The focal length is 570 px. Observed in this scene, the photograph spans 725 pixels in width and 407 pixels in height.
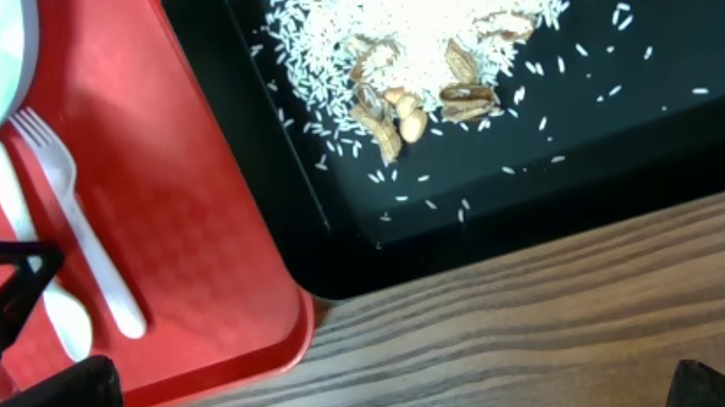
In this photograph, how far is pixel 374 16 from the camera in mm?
269

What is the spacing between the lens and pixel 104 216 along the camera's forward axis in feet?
1.210

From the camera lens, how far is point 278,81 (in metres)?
0.300

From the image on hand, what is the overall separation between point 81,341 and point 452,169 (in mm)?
284

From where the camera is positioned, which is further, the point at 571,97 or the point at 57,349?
the point at 57,349

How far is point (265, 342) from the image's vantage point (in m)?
0.360

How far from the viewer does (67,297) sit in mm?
390

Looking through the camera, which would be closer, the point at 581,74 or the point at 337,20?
the point at 581,74

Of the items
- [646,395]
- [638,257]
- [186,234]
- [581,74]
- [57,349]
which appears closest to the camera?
[581,74]

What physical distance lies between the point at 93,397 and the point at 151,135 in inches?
10.58

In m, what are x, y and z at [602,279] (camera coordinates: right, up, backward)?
(0.121, -0.038, -0.281)

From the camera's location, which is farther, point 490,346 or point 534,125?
point 490,346

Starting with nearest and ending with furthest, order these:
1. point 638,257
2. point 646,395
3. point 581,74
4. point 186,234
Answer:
point 581,74
point 638,257
point 646,395
point 186,234

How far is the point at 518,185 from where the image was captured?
0.907 ft

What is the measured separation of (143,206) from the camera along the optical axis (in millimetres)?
355

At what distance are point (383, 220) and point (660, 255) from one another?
139mm

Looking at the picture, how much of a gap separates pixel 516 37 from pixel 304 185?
0.442ft

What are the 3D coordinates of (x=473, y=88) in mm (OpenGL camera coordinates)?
(52, 54, -264)

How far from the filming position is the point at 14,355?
44.1 cm

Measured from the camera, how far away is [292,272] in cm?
28.9

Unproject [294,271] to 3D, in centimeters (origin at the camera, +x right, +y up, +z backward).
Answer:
(-3.4, -3.4, -29.1)

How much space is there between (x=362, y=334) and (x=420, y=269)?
7.6 cm

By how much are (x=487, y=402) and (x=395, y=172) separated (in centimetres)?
14.4
